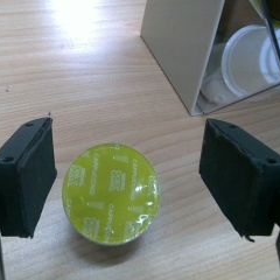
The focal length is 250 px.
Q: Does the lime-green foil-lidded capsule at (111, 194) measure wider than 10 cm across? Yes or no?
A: no
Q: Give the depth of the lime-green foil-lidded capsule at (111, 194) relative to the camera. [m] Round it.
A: approximately 0.13 m
